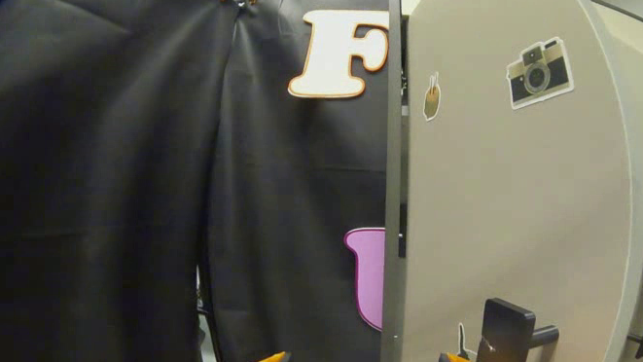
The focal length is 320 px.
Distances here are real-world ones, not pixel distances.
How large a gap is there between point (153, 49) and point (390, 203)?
551 millimetres

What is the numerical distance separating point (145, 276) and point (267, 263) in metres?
0.295

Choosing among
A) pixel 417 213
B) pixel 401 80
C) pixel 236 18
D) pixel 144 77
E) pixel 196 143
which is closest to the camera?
pixel 417 213

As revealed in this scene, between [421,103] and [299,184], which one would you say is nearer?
[421,103]

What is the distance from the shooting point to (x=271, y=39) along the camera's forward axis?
75.3 centimetres

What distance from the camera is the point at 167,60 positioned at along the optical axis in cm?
53.8

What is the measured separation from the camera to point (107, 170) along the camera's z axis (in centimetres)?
40.8

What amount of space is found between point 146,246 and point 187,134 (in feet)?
0.887

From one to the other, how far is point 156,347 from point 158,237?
0.237 metres

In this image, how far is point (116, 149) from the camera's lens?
1.401 feet

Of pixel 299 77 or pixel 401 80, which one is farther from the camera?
pixel 299 77

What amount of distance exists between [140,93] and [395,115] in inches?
17.62

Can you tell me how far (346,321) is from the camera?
0.659 metres

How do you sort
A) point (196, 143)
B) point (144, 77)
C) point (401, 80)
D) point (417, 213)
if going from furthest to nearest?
point (196, 143) → point (144, 77) → point (401, 80) → point (417, 213)

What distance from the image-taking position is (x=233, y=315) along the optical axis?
0.652 metres

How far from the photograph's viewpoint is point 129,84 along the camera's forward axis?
44.8 cm

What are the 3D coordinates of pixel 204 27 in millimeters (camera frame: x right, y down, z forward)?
(-301, -436, 646)

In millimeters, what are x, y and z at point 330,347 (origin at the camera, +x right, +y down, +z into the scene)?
(8, 454, 652)

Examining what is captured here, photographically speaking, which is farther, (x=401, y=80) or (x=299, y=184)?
(x=299, y=184)

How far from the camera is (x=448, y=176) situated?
241mm

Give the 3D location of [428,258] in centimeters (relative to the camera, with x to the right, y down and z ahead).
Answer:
(9.6, 7.9, 26.1)

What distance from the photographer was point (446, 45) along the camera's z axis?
25.6cm

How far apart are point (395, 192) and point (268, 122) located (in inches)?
19.40
